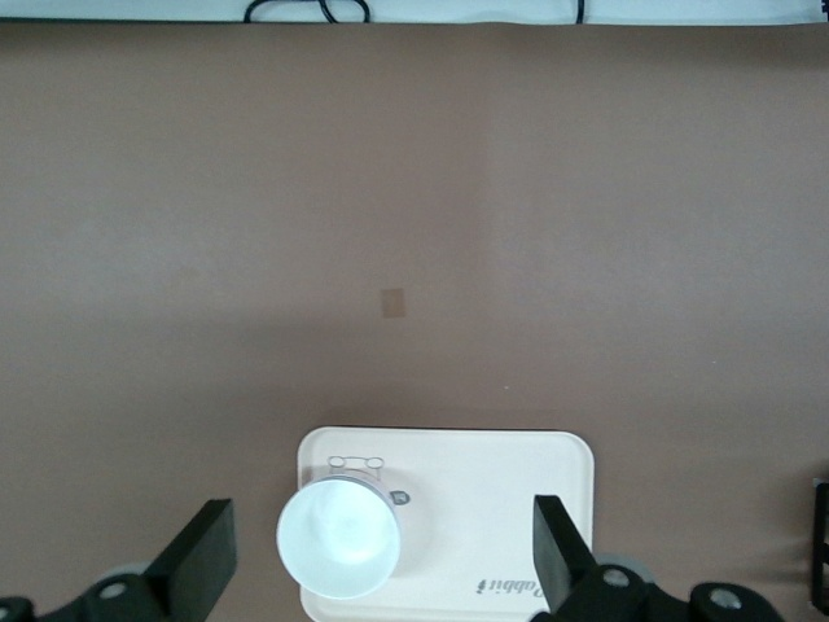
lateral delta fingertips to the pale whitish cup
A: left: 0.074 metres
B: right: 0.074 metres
A

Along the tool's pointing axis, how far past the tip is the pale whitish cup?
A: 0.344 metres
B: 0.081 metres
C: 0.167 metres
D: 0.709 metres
A

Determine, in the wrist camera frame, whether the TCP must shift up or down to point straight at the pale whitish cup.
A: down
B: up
A

